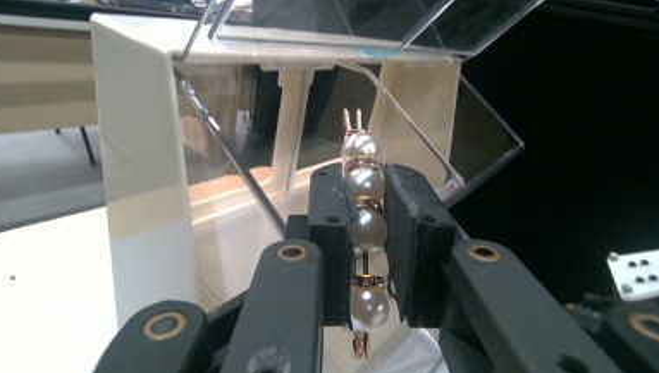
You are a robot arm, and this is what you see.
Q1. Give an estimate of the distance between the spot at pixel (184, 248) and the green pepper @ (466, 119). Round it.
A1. Not in the image.

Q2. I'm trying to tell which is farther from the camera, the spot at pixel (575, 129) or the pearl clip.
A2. The spot at pixel (575, 129).

